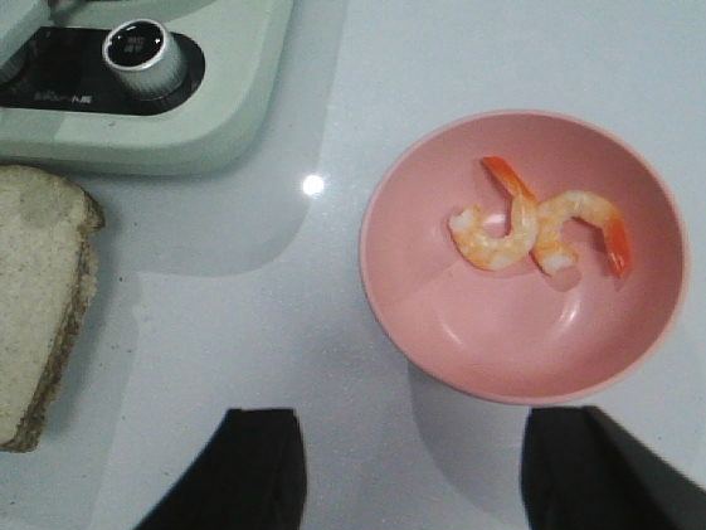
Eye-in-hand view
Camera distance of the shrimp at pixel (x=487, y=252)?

30.0 centimetres

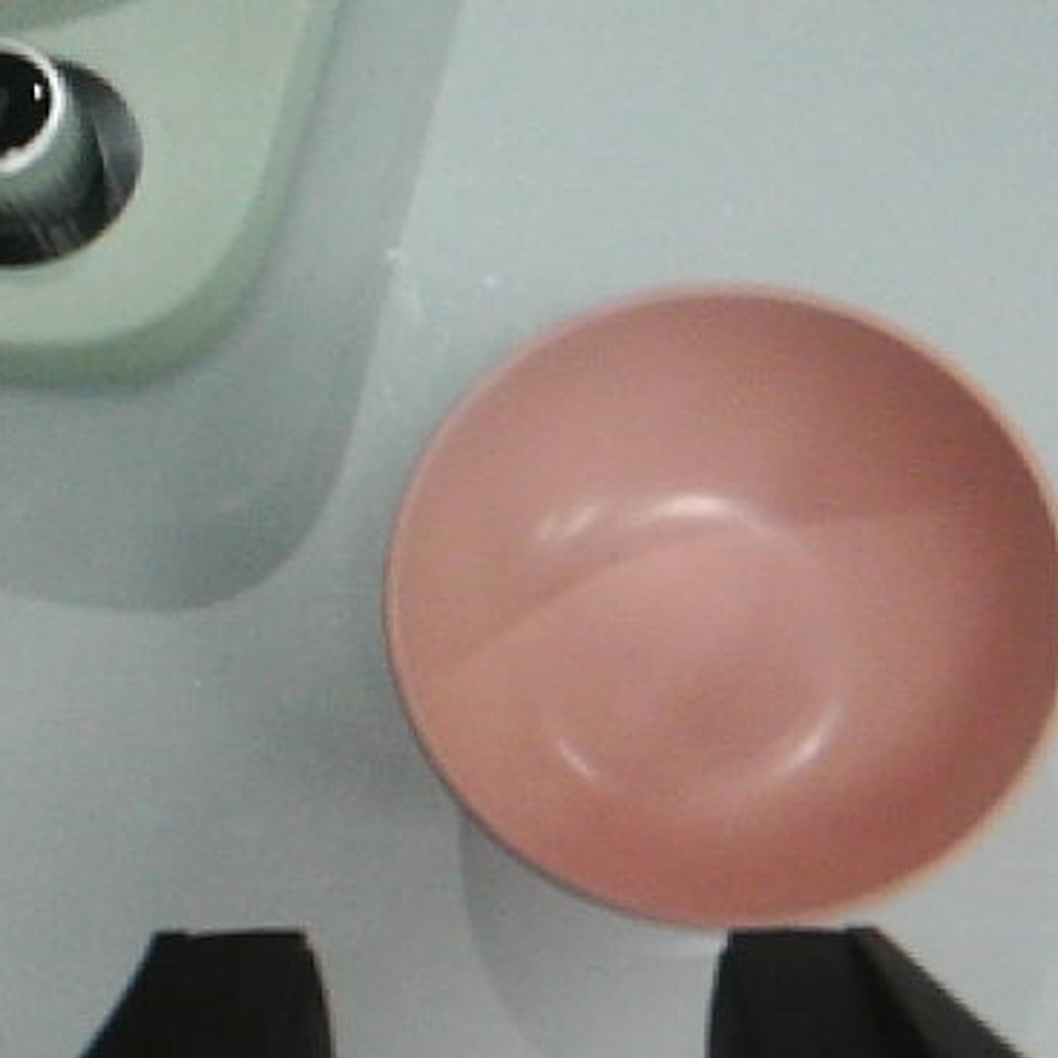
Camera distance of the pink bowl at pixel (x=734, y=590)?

32.1 centimetres

